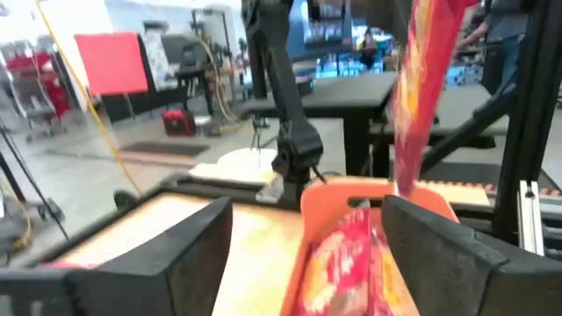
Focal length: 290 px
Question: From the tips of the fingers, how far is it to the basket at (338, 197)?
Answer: approximately 31 centimetres

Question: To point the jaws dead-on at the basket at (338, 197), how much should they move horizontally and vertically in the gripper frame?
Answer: right 7 centimetres, then down 13 centimetres

